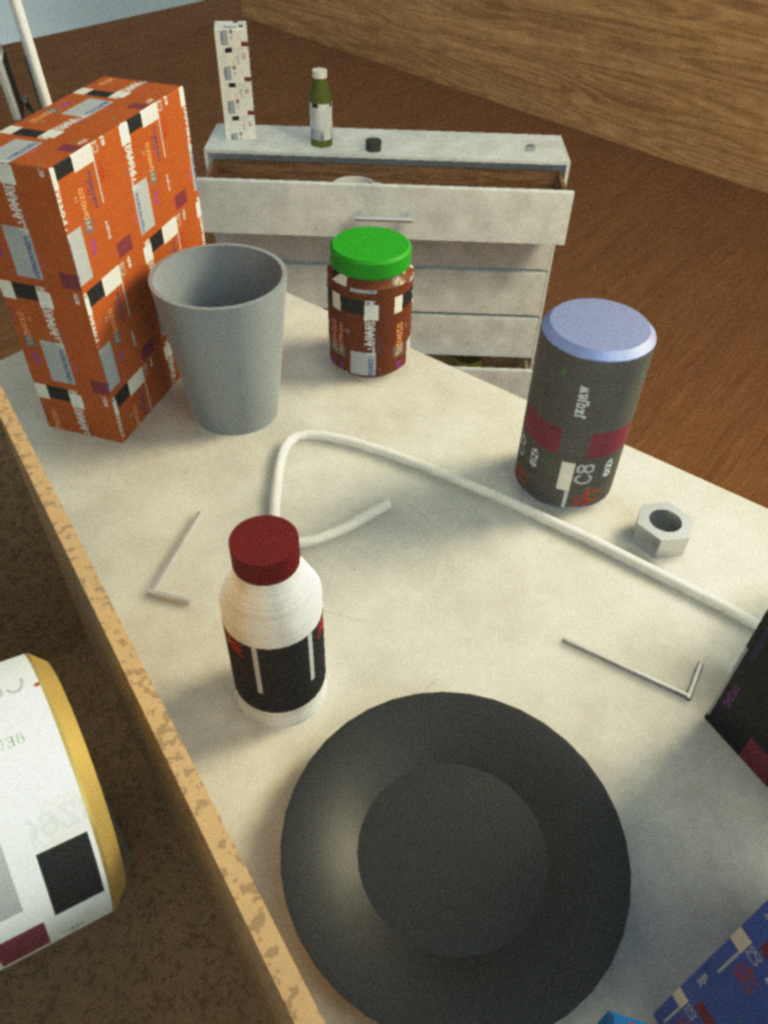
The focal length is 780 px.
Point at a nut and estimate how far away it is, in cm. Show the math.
Position in the image: (666, 522)
Opposite edges: (636, 521), (688, 539)
Span in the image = √((688 − 636)² + (539 − 521)²) = 55 px
Actual span ≈ 3.2 cm
Depth = focal length × actual span ÷ span in the image = 780 × 3.2 ÷ 55 = 45.4 cm
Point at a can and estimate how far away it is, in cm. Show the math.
Position in the image: (582, 400)
Opposite edges: (546, 503), (608, 300)
Span in the image = √((608 − 546)² + (503 − 300)²) = 212 px
Actual span ≈ 13.2 cm
Depth = focal length × actual span ÷ span in the image = 780 × 13.2 ÷ 212 = 48.6 cm
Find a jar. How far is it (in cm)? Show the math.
Position in the image: (369, 300)
Opposite edges: (370, 226), (370, 376)
Span in the image = 376 − 226 = 150 px
Actual span ≈ 11.1 cm
Depth = focal length × actual span ÷ span in the image = 780 × 11.1 ÷ 150 = 57.7 cm
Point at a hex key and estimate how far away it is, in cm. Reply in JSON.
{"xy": [169, 564], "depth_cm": 47.0}
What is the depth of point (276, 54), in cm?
428.8
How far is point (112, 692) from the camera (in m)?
0.407
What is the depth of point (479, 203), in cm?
158.1
